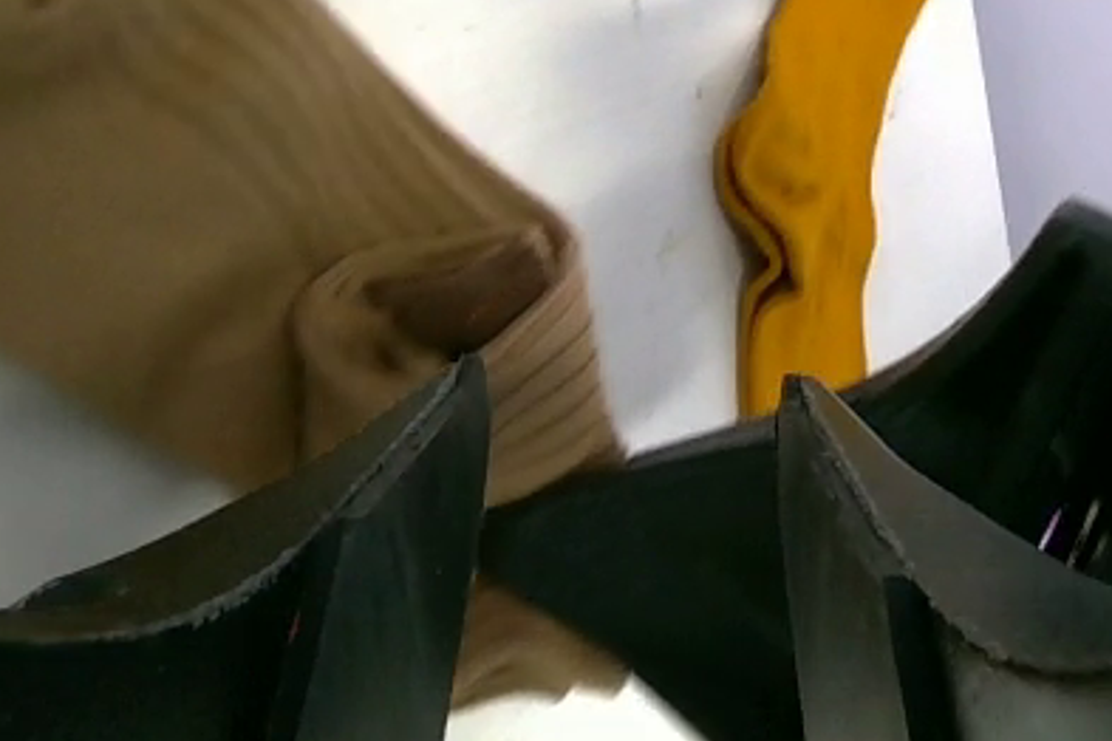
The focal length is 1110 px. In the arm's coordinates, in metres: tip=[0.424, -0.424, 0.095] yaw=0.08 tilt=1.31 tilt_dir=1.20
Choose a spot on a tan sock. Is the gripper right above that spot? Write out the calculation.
Tan sock: pixel (66, 103)
Where the gripper would land: (329, 403)
Offset right in the image ≈ -0.045 m
Offset up in the image ≈ 0.040 m
Image right, in the arm's axes = (cos(yaw), sin(yaw)) = (cos(0.08), sin(0.08)) = (0.997, 0.080)
Image up, in the arm's axes = (-sin(yaw), cos(yaw)) = (-0.080, 0.997)
Move = offset right × image right + offset up × image up = -0.045 × (0.997, 0.080) + 0.040 × (-0.080, 0.997) = (-0.048, 0.036) m
New position = tip + move = (0.424, -0.424) + (-0.048, 0.036) = (0.376, -0.388) m
Distance to move = √((-0.048)² + 0.036²) = 0.060 m
Lined up (within 0.02 m)? 0.060 ≥ 0.02, so no
